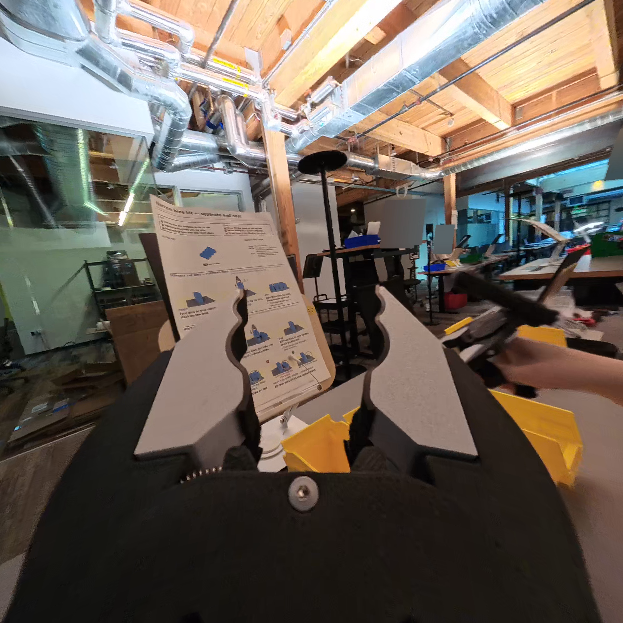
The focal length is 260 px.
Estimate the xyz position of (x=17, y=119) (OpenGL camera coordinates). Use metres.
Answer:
(-2.604, 1.700, -2.311)

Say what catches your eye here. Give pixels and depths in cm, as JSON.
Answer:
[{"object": "sheet", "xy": [215, 256], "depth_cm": 53.9}]

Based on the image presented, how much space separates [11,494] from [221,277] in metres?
2.243

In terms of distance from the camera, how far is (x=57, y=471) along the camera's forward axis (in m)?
1.720

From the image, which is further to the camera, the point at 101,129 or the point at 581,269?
the point at 101,129

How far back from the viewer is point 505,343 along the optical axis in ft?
1.061

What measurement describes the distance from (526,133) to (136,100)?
5960 millimetres

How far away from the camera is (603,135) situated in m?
4.241

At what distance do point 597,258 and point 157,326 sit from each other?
12.120ft

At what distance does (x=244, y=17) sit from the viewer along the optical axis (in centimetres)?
245.0

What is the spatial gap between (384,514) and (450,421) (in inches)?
1.23

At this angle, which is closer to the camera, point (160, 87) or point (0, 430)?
point (160, 87)

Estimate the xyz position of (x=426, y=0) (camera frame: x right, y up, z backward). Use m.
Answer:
(1.102, 2.984, -2.505)

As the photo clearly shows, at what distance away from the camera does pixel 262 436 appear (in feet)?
2.057

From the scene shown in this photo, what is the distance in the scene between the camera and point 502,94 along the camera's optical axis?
431.8cm

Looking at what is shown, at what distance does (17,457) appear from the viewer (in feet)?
6.324

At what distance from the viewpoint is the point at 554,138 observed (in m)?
4.374

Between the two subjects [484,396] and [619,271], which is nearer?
[484,396]
